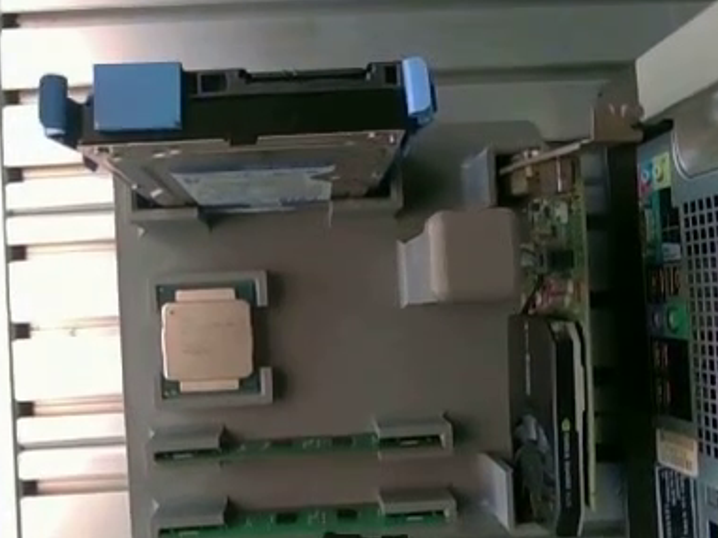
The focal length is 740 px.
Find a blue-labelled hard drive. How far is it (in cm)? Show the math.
Pixel: (226, 142)
Opposite edges: (55, 139), (414, 134)
Apparent span = sqrt((414 - 55)**2 + (139 - 134)**2) = 359 px
Real span ~ 11.0 cm
Distance = focal length * real span / apparent span = 740 * 11.0 / 359 = 22.7 cm
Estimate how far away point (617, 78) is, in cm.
35.5
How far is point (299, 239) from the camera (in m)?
0.374
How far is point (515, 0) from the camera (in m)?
0.389
